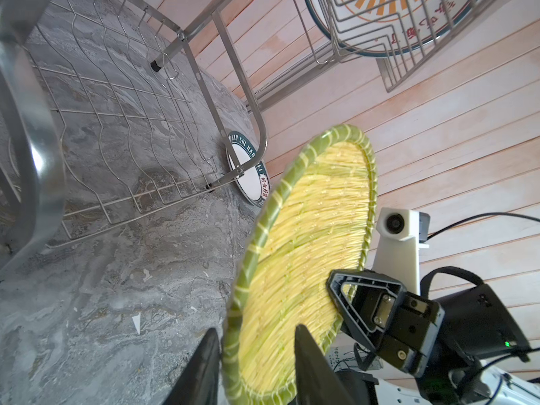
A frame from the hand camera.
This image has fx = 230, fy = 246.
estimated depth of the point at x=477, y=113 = 63.2 cm
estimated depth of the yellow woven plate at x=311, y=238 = 15.8 cm
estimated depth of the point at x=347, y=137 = 13.3 cm
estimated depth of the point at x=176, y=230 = 32.8 cm
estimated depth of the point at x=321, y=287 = 19.1 cm
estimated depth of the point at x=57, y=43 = 26.3 cm
